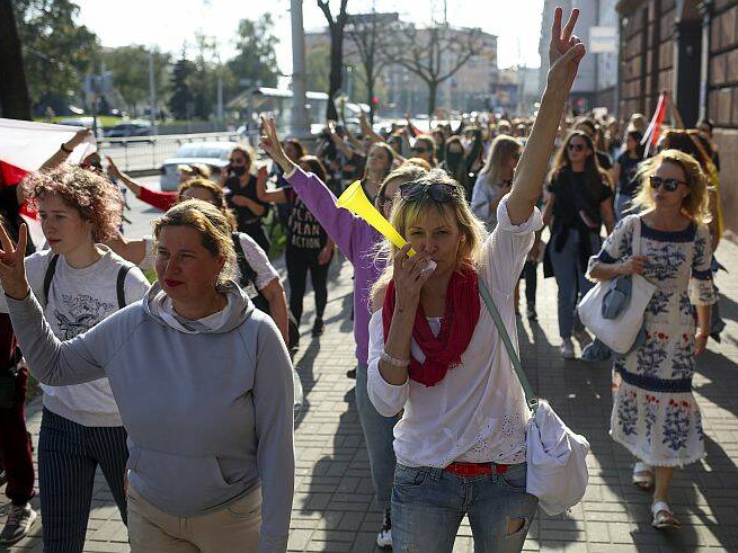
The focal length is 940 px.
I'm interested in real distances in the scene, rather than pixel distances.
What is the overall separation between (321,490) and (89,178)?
7.57 ft

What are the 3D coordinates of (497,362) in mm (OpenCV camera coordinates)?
(393, 262, 2865)

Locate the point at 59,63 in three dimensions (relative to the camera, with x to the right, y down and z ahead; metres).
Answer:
(-14.45, -9.93, 44.04)

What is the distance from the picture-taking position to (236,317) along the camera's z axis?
282 cm

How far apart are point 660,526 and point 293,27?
1485cm

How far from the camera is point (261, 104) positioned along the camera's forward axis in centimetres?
4919

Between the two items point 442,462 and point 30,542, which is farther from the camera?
point 30,542

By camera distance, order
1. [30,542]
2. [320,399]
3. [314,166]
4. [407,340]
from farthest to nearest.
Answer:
1. [314,166]
2. [320,399]
3. [30,542]
4. [407,340]

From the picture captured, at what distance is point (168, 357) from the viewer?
2.80 meters

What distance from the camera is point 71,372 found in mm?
3013

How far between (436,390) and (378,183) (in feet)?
13.7

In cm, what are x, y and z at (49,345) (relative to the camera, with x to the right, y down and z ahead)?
(-101, 22, 299)

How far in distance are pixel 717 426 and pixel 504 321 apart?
12.5 feet

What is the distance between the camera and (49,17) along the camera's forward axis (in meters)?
44.1

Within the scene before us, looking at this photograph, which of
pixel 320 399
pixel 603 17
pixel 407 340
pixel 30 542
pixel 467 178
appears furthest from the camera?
pixel 603 17

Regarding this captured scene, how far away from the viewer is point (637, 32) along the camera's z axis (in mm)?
27085

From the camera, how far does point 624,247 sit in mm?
4956

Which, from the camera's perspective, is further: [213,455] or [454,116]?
[454,116]

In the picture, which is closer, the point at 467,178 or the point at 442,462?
the point at 442,462

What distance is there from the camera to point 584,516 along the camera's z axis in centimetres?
478

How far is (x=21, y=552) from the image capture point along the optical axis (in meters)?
4.62

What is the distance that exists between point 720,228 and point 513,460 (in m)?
5.35

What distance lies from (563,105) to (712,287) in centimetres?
264
